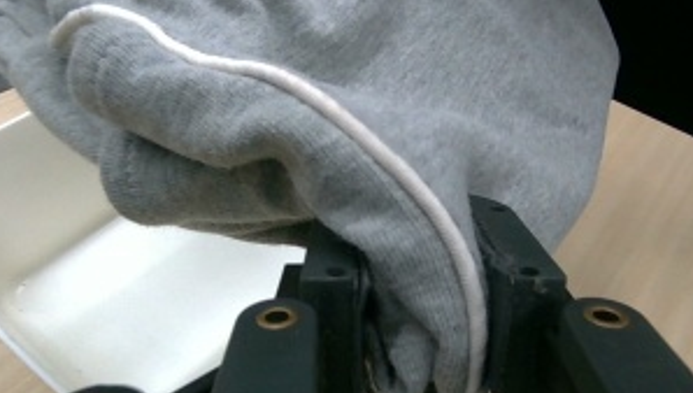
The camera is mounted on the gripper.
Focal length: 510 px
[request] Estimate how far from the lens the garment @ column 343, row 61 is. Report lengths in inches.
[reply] I'd say 4.0 inches.
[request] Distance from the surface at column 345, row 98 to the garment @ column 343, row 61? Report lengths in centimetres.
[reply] Straight line: 1.9 centimetres.
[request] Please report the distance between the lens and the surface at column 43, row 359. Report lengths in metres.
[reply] Looks like 0.280 metres.
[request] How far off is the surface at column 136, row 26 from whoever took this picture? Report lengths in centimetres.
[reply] Around 9.3 centimetres.
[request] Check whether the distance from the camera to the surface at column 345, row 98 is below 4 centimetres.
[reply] nope
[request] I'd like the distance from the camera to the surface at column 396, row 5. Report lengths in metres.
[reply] Around 0.116 metres.
